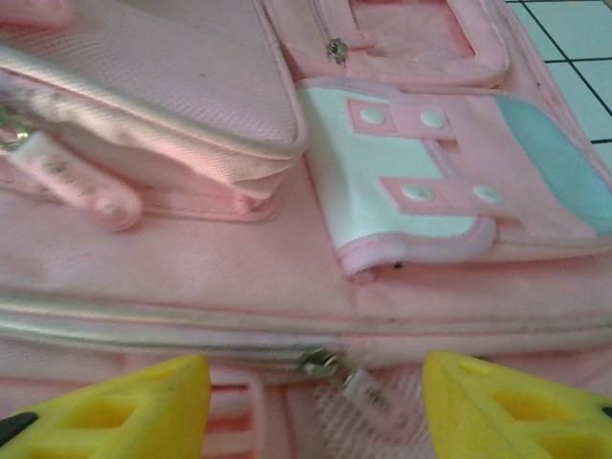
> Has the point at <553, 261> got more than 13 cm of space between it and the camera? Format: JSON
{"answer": true}
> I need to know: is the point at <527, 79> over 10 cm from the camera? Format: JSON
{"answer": true}
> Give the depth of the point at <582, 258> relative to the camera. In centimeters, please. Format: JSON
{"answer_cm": 17.1}
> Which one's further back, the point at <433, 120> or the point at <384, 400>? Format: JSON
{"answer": "point at <433, 120>"}
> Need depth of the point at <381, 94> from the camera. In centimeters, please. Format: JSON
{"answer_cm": 19.9}
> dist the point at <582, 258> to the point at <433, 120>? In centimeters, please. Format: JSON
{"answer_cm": 9.5}
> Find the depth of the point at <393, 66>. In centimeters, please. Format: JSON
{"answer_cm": 22.1}
